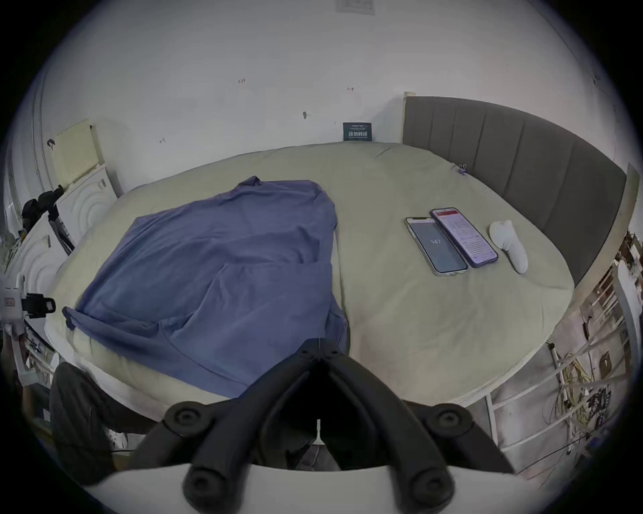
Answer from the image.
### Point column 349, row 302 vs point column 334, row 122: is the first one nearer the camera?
Yep

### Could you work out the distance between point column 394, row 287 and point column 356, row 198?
Roughly 0.241 m

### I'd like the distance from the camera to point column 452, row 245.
Roughly 0.288 m

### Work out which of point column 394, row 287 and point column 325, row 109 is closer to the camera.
Point column 394, row 287

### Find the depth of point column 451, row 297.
Roughly 0.221 m

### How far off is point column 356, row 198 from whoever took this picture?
Roughly 0.410 m

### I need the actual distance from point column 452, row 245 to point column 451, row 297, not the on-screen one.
Roughly 0.115 m

